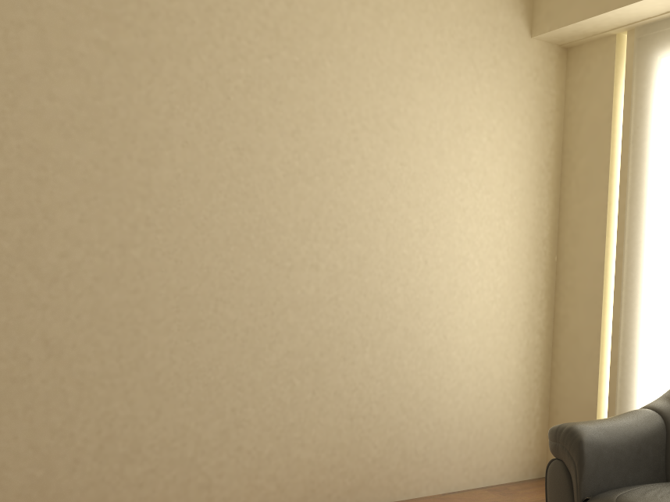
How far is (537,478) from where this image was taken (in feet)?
13.6

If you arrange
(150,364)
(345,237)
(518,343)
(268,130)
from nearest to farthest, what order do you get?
(150,364)
(268,130)
(345,237)
(518,343)

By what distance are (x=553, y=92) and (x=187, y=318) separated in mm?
2564

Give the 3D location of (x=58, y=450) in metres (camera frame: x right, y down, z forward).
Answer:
(-1.13, 0.82, 2.80)

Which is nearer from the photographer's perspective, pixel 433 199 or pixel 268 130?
pixel 268 130

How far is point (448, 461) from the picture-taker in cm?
381

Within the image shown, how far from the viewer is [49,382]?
2.78 m

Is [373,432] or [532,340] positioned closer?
[373,432]

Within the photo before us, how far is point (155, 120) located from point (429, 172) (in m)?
1.48

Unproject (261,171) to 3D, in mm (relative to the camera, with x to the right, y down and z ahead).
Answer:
(-340, -370, 3231)

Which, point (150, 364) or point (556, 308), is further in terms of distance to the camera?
point (556, 308)

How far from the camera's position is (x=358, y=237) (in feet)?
11.5

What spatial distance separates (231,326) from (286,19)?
1.46m

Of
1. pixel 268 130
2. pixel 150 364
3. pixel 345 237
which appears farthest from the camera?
pixel 345 237

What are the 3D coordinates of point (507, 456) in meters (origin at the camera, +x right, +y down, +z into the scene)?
(1.01, 1.20, 4.03)

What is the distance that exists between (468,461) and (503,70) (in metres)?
2.22

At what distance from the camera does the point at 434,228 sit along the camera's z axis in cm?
373

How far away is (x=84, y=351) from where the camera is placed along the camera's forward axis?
112 inches

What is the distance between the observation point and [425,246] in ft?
12.2

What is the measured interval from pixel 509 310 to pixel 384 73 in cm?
153

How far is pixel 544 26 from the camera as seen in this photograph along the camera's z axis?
3970mm

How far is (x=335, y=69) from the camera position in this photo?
11.2 feet

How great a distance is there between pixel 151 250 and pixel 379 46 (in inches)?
61.3
